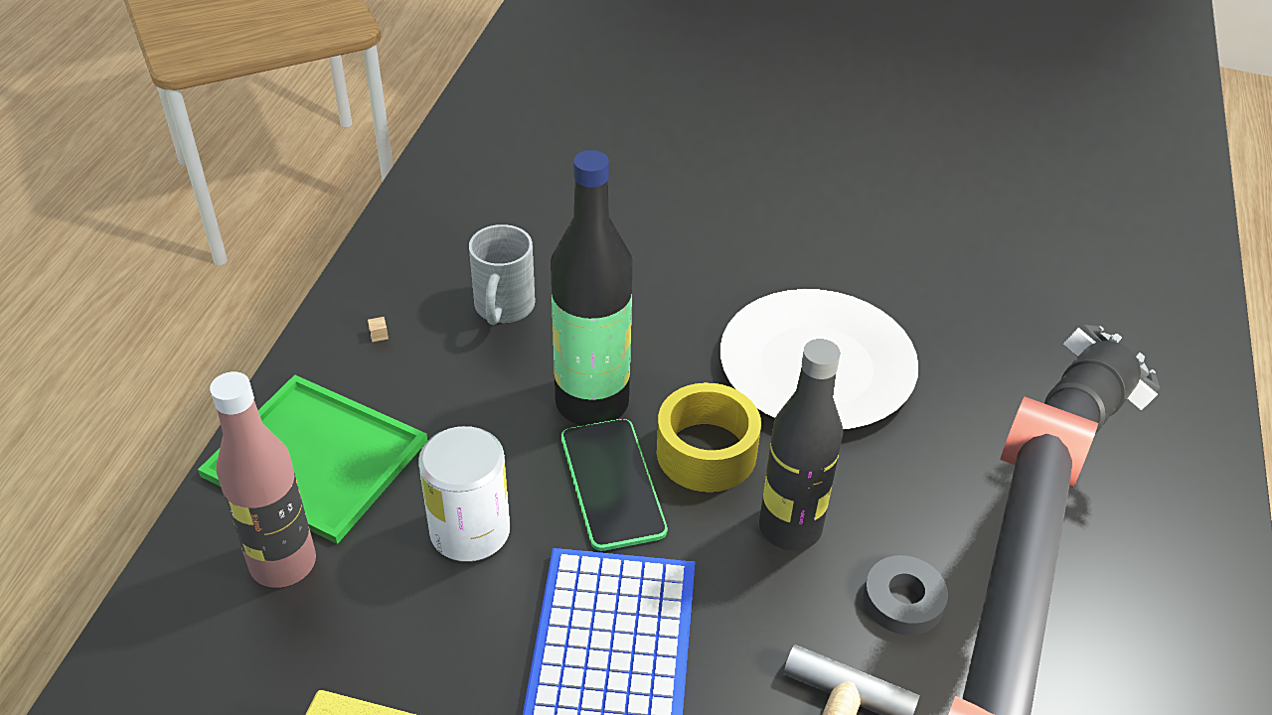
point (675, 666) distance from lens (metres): 1.06
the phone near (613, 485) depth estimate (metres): 1.21
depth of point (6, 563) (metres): 2.12
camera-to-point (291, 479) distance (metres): 1.06
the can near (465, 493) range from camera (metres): 1.08
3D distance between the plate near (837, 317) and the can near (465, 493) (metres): 0.50
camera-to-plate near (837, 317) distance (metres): 1.38
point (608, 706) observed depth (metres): 1.03
